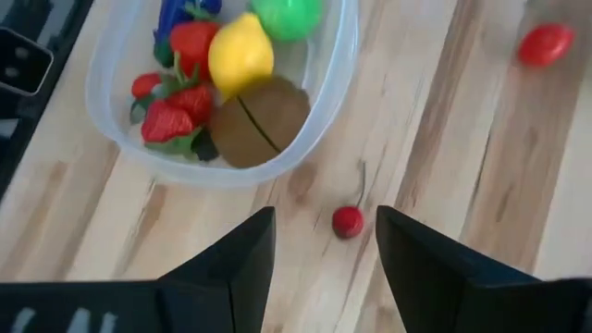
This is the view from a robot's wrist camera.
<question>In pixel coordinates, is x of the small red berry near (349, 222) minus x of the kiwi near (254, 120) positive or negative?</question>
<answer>positive</answer>
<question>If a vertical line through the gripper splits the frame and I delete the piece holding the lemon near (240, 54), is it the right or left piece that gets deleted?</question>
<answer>left</answer>
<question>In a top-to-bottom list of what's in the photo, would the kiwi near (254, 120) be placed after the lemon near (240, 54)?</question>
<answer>yes</answer>
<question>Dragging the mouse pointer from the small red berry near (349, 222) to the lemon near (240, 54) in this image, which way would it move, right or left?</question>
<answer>left</answer>
